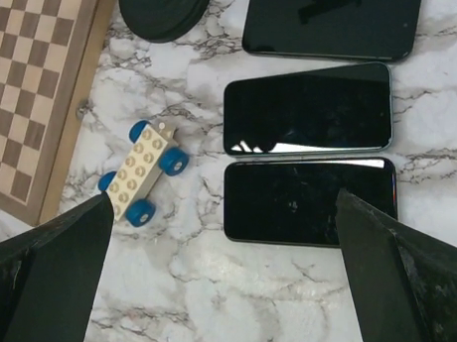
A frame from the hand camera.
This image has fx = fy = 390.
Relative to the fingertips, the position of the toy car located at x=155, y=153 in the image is higher.
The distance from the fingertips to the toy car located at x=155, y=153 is 23 centimeters.
